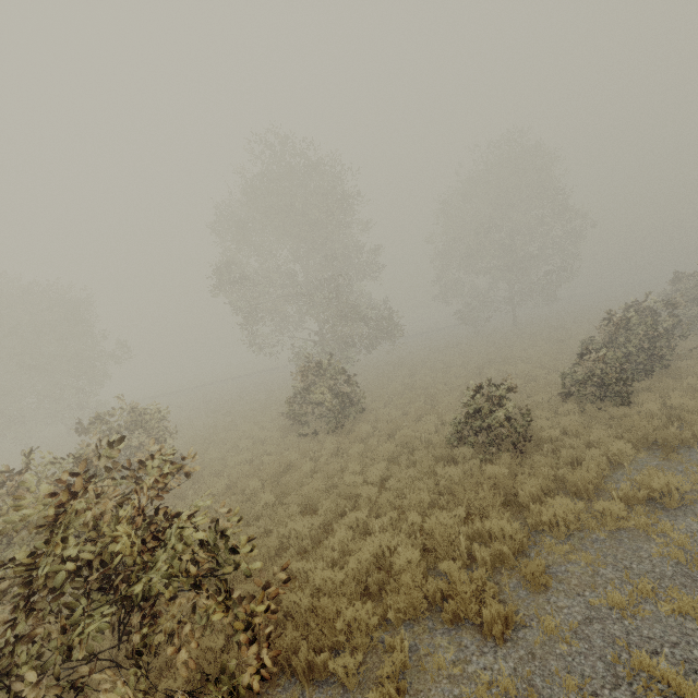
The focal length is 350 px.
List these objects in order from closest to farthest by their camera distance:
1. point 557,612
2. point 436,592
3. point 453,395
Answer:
1. point 557,612
2. point 436,592
3. point 453,395

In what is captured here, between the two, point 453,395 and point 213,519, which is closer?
point 213,519

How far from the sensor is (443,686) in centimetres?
430

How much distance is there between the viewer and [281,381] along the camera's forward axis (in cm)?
3466

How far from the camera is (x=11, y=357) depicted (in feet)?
74.6

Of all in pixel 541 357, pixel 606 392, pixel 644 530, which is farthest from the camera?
pixel 541 357

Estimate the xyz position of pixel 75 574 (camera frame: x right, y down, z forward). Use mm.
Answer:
(-3131, 2581, 4000)

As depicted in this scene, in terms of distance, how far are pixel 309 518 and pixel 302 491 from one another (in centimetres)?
134

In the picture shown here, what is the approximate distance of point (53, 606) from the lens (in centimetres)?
398

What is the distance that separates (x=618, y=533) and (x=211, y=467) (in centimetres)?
1193

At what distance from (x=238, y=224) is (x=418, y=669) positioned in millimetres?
27538

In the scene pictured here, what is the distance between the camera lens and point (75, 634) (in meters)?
3.47

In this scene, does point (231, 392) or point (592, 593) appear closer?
point (592, 593)

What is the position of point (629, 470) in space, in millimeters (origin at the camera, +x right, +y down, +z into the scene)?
(6255, 2709, 7773)

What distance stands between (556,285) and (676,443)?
31.0m

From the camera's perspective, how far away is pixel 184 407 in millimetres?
29328

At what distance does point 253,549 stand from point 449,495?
4.83 m

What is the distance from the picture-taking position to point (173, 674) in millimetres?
5156

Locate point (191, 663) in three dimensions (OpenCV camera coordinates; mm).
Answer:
(-1894, 3782, 4195)

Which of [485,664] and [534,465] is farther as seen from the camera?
[534,465]

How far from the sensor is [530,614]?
4.99 meters
